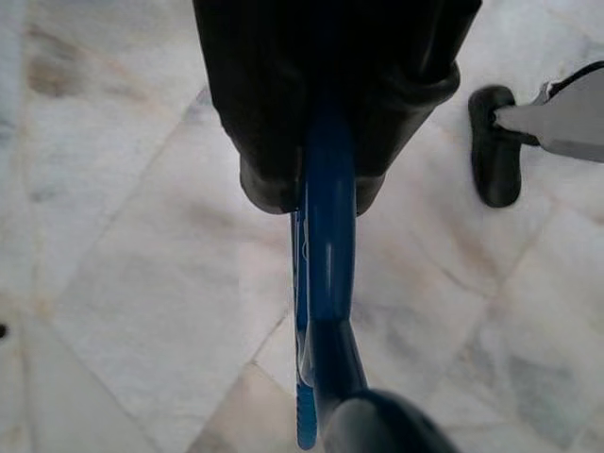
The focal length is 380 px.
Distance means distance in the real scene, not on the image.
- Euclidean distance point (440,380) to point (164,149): 59.7 cm
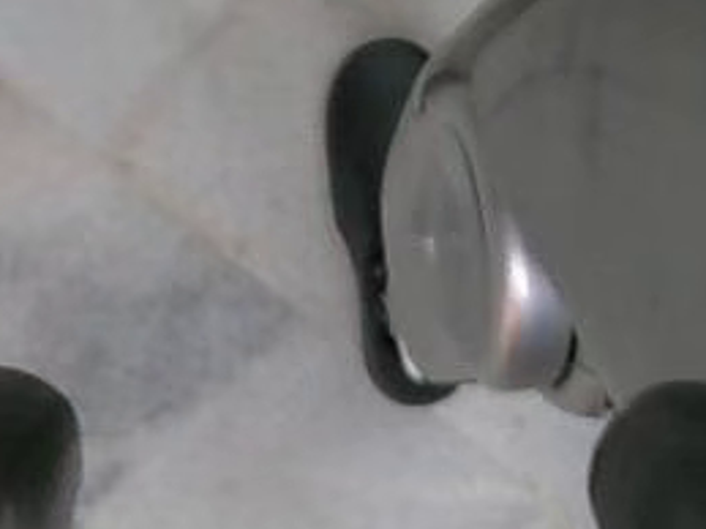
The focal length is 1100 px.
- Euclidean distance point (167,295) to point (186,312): 1.3 cm
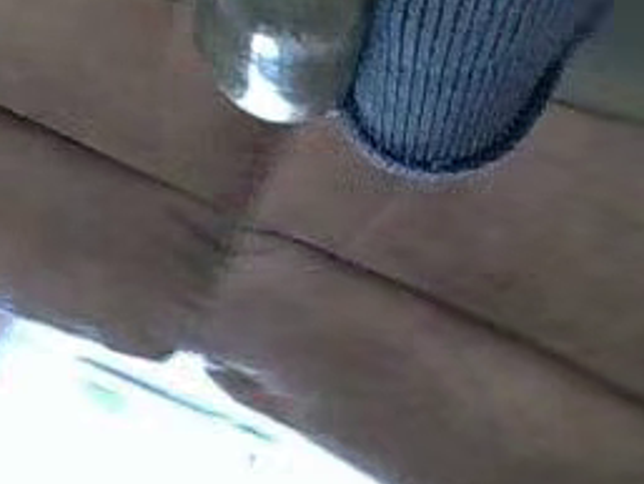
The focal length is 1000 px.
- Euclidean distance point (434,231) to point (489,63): 89.5 cm
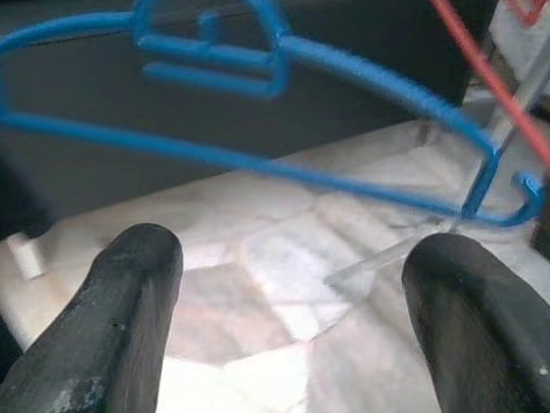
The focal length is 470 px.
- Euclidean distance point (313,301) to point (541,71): 64.8 cm
